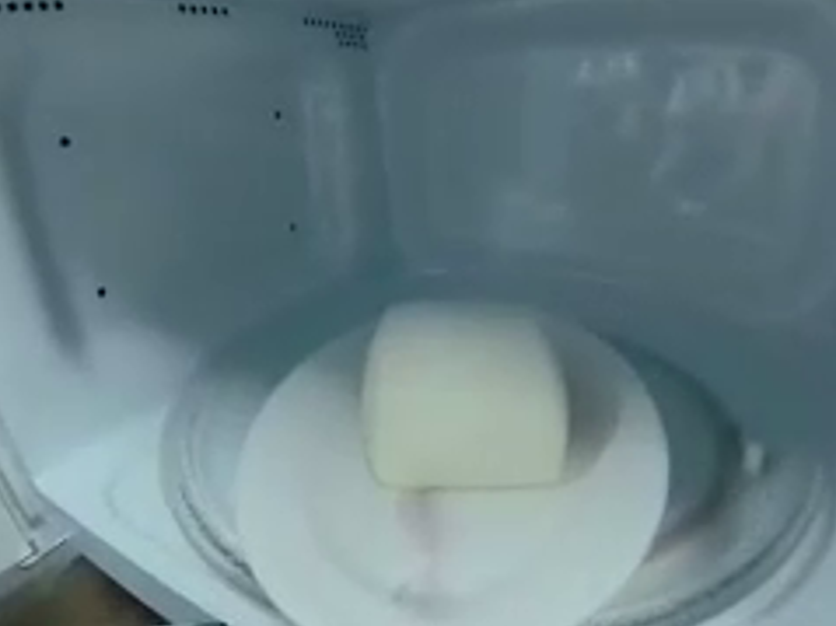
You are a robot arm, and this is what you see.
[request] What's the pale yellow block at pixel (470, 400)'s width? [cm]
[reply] 5.8 centimetres or so.
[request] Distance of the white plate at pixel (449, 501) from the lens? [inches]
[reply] Roughly 5.8 inches from the viewpoint.
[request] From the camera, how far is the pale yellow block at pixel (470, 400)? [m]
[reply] 0.145 metres, roughly.
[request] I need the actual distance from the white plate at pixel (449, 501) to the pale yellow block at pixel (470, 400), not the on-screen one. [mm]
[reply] Just about 29 millimetres.
